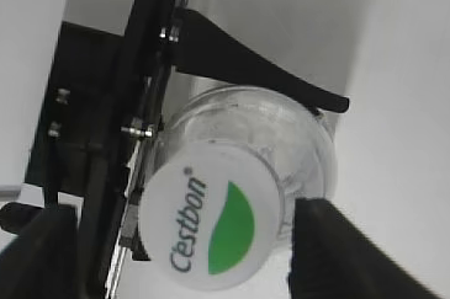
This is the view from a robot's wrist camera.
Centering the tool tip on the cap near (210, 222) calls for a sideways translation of 0.5 cm to the right.
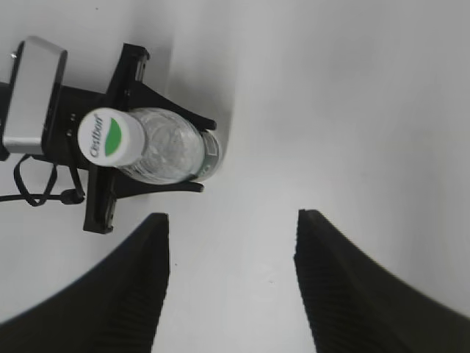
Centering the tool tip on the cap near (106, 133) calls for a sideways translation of 6.6 cm to the left.
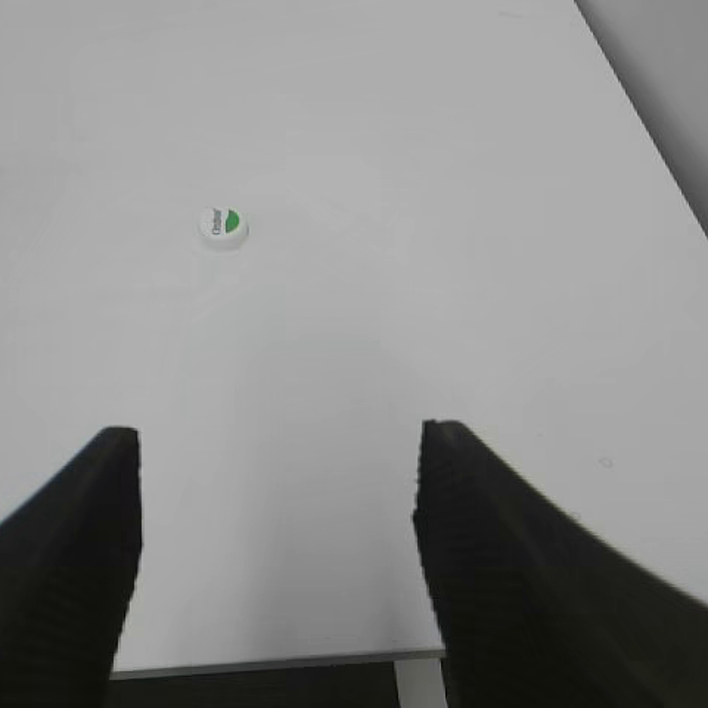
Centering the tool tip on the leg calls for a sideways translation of 6.4 cm to the right.
